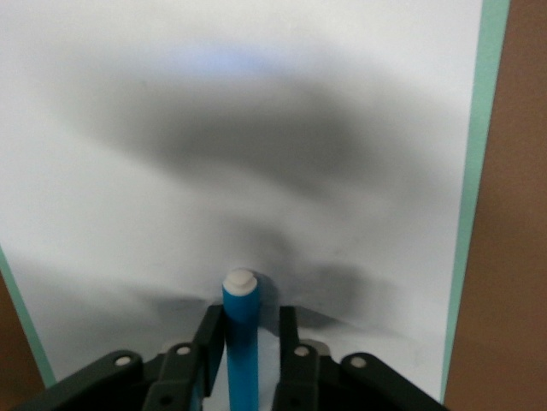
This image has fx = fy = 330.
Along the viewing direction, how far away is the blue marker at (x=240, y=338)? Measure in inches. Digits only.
6
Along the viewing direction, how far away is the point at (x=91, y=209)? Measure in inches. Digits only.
6
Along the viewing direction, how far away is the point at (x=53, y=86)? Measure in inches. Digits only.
5
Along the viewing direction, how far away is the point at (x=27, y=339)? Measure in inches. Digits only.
7
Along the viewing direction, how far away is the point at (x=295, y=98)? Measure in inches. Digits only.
5
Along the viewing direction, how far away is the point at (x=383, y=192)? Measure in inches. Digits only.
5
